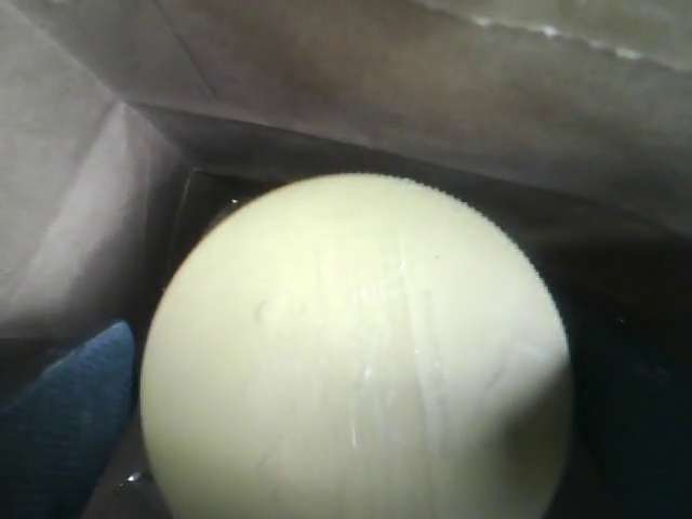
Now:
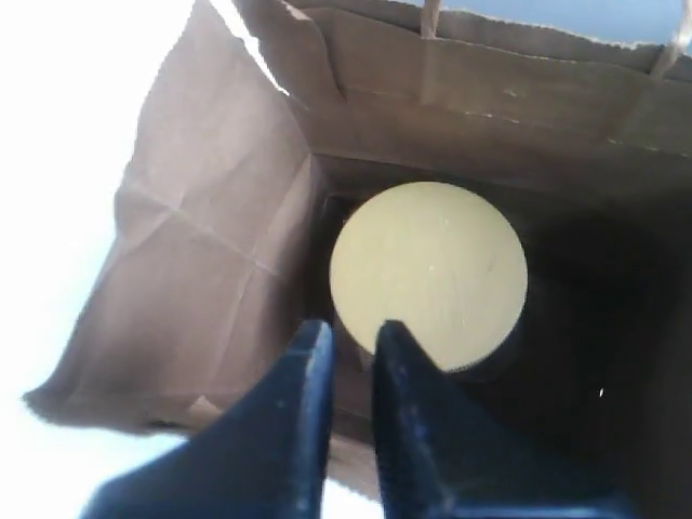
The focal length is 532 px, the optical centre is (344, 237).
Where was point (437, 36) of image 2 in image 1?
out of view
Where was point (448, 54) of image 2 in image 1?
out of view
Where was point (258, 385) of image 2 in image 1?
on the gripper
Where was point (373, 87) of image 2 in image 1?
out of view
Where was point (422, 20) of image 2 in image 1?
out of view
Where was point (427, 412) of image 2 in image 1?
on the gripper
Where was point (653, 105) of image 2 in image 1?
out of view
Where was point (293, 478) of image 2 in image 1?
on the gripper
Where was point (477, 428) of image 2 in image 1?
on the gripper
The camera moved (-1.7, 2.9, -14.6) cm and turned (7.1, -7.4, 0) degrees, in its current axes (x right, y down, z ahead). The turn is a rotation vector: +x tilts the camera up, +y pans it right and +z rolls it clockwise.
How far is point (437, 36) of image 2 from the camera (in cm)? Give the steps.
Same point in image 1: out of view, so can't triangulate
Estimated depth ≈ 16.7 cm
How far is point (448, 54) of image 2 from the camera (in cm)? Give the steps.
Same point in image 1: out of view, so can't triangulate
Estimated depth ≈ 17.5 cm
